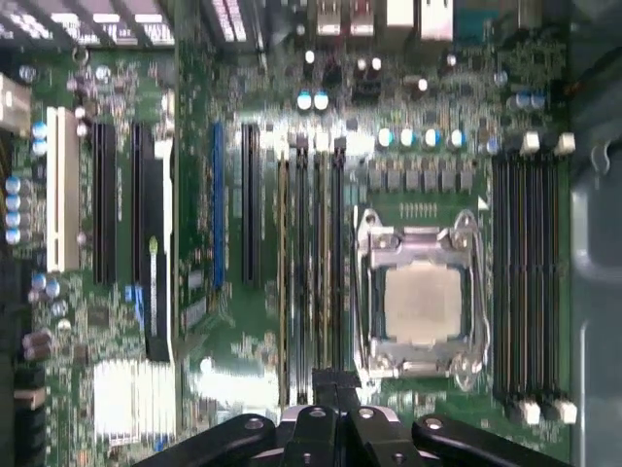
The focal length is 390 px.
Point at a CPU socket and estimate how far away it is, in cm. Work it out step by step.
Pixel: (420, 310)
Opposite edges: (420, 376), (423, 227)
Apparent size = sqrt((423 - 420)^2 + (376 - 227)^2) = 149 px
Real size: about 8.4 cm
Distance = focal length * real size / apparent size = 390 * 8.4 / 149 = 22.0 cm
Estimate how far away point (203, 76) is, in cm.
18.3
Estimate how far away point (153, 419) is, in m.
0.209
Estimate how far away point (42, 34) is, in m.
0.200
